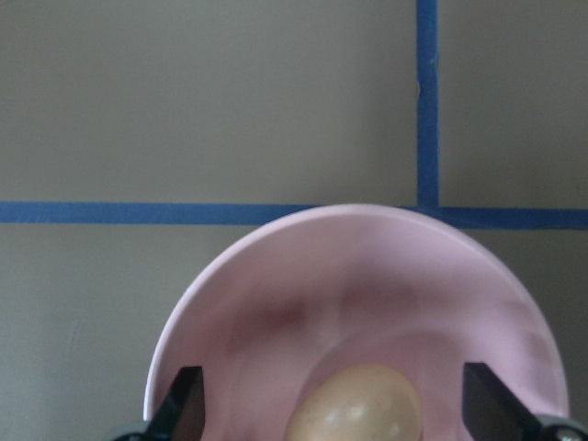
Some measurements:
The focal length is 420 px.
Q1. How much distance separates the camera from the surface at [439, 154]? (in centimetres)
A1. It's 19.1 centimetres away.

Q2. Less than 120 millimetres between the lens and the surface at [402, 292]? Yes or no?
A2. no

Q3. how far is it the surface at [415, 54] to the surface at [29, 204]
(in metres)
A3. Around 0.186 metres, point to point.

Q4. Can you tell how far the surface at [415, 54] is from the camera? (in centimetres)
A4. It's roughly 19.3 centimetres from the lens.

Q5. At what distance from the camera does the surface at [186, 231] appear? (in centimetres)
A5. That's 18.8 centimetres.

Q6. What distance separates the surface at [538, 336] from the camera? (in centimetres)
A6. Estimated at 15.7 centimetres.

